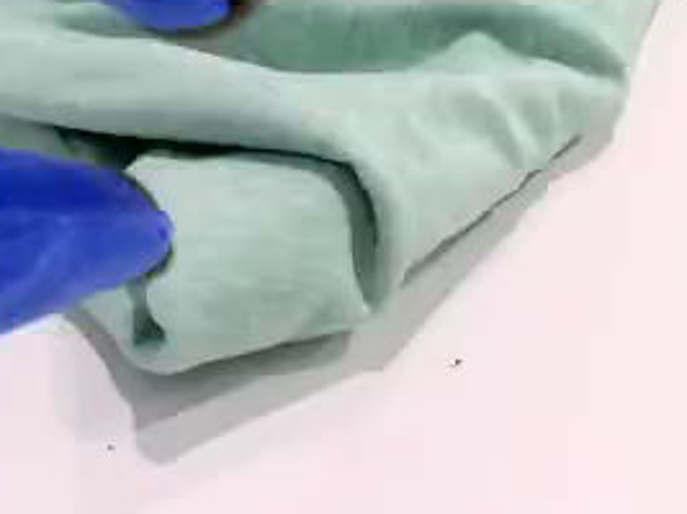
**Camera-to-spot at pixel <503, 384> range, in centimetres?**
16.5 cm

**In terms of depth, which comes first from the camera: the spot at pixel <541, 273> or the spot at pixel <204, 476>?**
The spot at pixel <204, 476>

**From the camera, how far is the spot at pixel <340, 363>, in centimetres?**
16.9 cm

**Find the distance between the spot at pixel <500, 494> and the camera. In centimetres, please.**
14.7 cm

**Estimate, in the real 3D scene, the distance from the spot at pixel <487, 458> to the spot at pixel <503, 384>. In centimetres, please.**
1.6 cm

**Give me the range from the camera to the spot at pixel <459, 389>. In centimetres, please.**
16.4 cm

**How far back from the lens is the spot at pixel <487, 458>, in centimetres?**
15.3 cm

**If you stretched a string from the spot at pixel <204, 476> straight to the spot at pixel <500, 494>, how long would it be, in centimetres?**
3.9 cm

